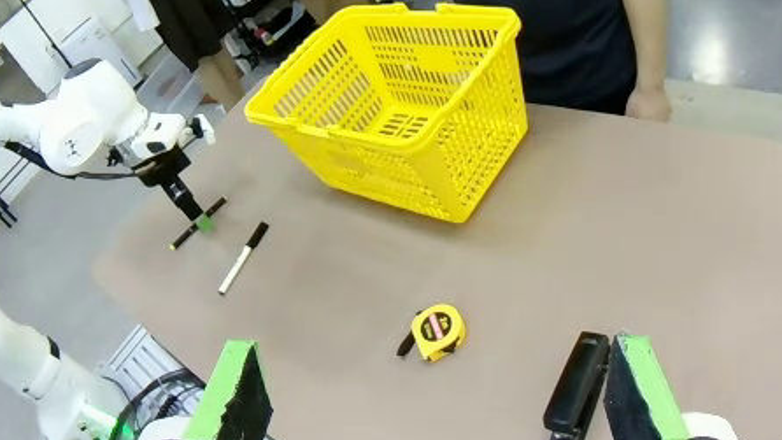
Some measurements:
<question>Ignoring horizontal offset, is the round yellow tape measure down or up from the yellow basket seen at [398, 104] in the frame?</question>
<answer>down</answer>
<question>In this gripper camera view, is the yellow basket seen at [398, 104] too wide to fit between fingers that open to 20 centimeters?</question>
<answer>yes</answer>
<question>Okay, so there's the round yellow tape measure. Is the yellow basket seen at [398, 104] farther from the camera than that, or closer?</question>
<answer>farther</answer>
